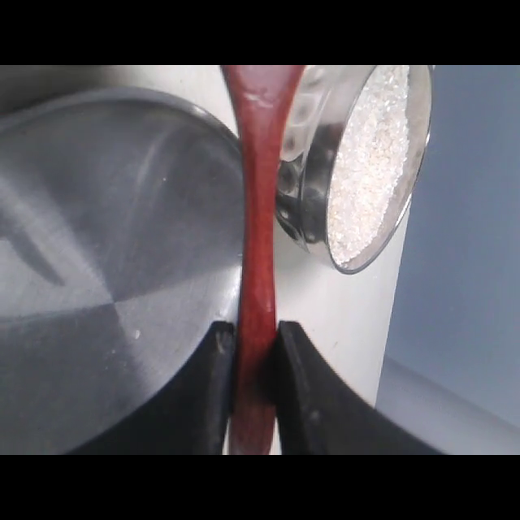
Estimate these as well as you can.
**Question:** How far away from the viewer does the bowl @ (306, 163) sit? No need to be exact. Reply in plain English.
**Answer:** Approximately 0.19 m.

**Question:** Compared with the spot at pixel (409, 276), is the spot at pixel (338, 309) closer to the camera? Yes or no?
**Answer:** yes

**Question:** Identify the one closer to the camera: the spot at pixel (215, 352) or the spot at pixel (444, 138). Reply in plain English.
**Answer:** The spot at pixel (215, 352), it seems.

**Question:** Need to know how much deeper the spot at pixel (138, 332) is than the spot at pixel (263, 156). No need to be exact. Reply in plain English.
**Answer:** Around 0.11 m, I think.

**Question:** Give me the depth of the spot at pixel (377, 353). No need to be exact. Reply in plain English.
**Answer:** That's 0.65 m.

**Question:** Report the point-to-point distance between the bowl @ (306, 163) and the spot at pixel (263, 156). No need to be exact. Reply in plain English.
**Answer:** Estimated: 0.10 m.

